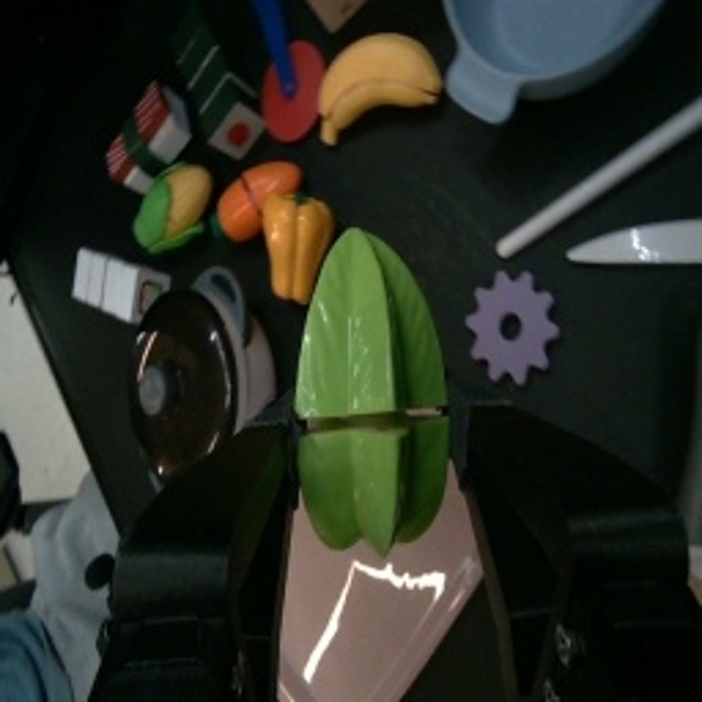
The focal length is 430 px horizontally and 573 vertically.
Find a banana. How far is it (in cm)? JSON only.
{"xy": [382, 78], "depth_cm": 29.2}
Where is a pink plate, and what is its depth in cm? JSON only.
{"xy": [352, 626], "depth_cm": 32.0}
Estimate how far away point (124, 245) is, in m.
0.45
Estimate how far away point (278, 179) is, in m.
0.33
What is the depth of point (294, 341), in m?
0.34
